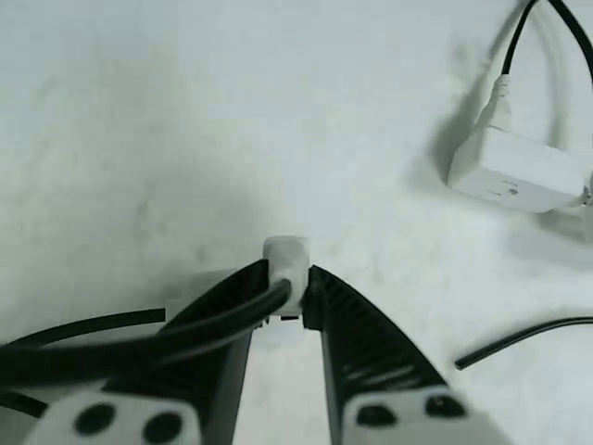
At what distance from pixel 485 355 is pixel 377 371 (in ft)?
0.391

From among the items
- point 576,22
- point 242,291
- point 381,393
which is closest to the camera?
point 381,393

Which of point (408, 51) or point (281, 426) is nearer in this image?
point (281, 426)

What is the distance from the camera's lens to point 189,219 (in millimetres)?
192

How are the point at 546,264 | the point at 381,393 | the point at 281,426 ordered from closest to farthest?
the point at 381,393 < the point at 281,426 < the point at 546,264

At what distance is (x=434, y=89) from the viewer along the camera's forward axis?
22.2 centimetres

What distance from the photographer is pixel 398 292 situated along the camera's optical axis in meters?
0.190

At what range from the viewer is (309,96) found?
21.4 centimetres

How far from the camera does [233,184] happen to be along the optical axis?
7.80 inches

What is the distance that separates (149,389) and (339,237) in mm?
126

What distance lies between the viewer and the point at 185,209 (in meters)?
0.193

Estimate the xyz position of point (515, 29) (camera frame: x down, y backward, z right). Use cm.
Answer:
(-10.4, -23.5, 12.5)

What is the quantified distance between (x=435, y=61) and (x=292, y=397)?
18.3 cm

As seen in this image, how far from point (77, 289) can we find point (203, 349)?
0.377 ft

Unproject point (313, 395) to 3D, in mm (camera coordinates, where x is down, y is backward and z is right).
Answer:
(74, -176, 9)

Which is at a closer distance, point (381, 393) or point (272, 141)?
point (381, 393)

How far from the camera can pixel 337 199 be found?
199 millimetres

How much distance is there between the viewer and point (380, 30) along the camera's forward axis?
22.9cm

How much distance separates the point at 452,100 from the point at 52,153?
200mm

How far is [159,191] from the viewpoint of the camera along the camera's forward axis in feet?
0.638

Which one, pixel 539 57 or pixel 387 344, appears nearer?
pixel 387 344

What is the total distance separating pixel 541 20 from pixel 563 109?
58mm

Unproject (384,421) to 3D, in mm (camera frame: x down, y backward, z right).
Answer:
(37, -76, 17)
